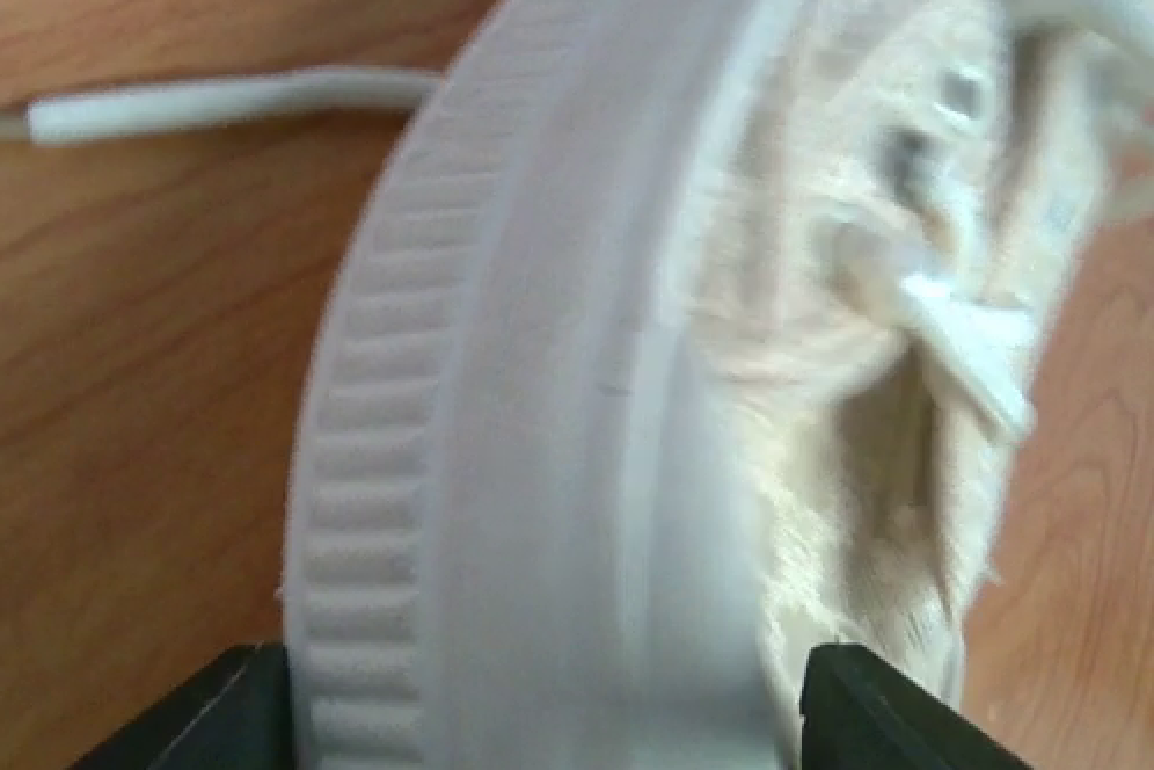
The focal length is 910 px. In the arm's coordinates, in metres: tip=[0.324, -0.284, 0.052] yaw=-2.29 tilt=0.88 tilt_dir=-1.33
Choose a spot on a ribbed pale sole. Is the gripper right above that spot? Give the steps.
Ribbed pale sole: at (506, 511)
Spot straight below the gripper: (549, 702)
Error right in the picture ≈ -0.013 m
Error up in the picture ≈ 0.018 m
Picture right, in the arm's axes = (cos(yaw), sin(yaw)) = (cos(-2.29), sin(-2.29)) = (-0.659, -0.752)
Picture up, in the arm's axes = (-sin(yaw), cos(yaw)) = (0.752, -0.659)
Move = error right × picture right + error up × picture up = -0.013 × (-0.659, -0.752) + 0.018 × (0.752, -0.659) = (0.022, -0.002) m
New position = tip + move = (0.324, -0.284) + (0.022, -0.002) = (0.346, -0.286) m
Length of the move = √(0.022² + (-0.002)²) = 0.022 m
Lined up (within 0.02 m)? 0.022 ≥ 0.02, so no
